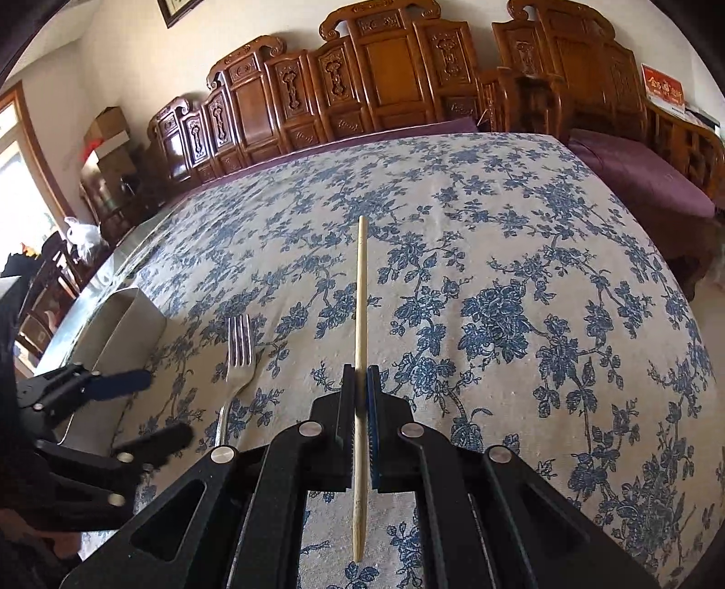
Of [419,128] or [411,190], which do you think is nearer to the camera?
[411,190]

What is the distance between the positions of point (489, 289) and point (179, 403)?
262mm

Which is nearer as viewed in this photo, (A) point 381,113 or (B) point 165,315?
(B) point 165,315

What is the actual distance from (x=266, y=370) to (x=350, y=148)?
1.626 ft

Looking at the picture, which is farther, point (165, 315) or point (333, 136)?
point (333, 136)

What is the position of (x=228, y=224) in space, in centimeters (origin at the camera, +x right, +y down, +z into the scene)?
(-22.2, -11.8, 41.9)

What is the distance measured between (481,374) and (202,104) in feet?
5.913

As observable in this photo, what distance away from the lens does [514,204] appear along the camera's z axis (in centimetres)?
25.5

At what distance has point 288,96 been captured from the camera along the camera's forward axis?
3.412ft

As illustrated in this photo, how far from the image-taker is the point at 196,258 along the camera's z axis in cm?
35.8

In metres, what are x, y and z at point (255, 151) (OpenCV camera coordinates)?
(-0.547, -0.740, 1.242)

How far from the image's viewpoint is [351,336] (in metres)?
0.192

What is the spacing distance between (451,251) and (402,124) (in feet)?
3.354

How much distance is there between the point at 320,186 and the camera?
0.409 m

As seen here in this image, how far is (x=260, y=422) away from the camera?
16.1cm

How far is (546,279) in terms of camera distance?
0.591ft

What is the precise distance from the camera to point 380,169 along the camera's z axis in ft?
1.315

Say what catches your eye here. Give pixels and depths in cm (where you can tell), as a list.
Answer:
- tray (124, 326): 21.2 cm
- purple cushioned bench (636, 176)
- pale wooden chopstick (360, 289)
- metal fork (238, 354): 20.8 cm
